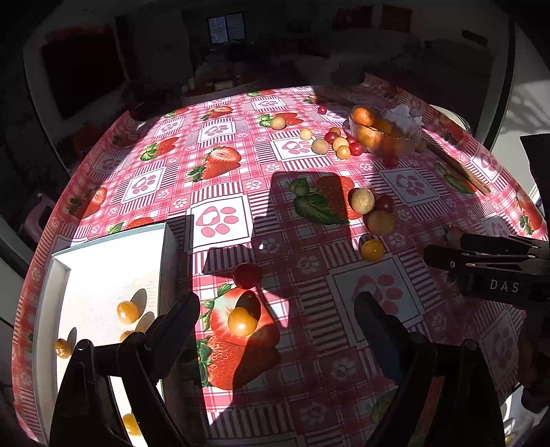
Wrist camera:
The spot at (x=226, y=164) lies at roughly 28.4 cm from the camera.
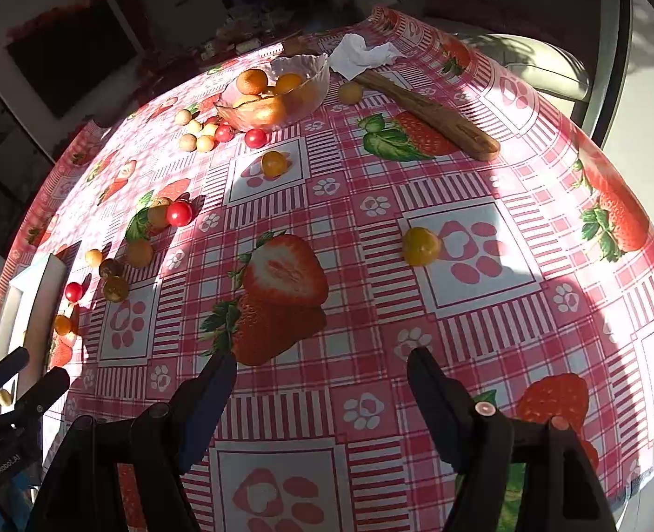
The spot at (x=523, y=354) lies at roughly 11.3 cm from the camera.
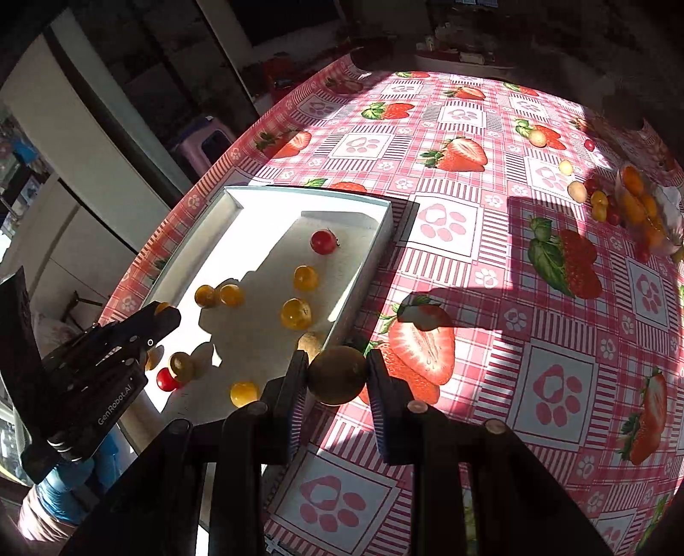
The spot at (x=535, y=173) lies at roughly 21.4 cm from the camera.
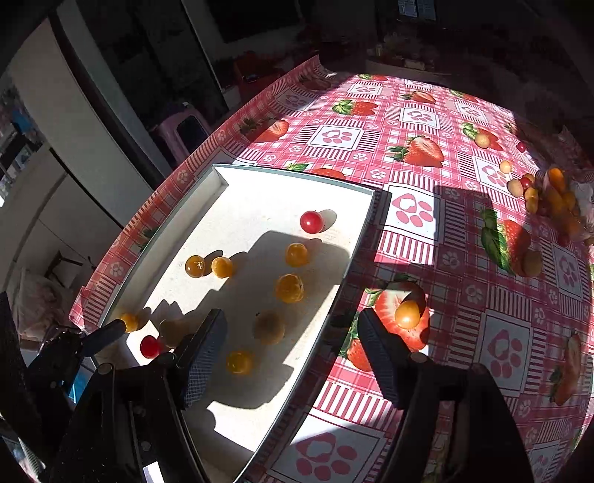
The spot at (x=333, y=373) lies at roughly 15.4 cm from the camera.
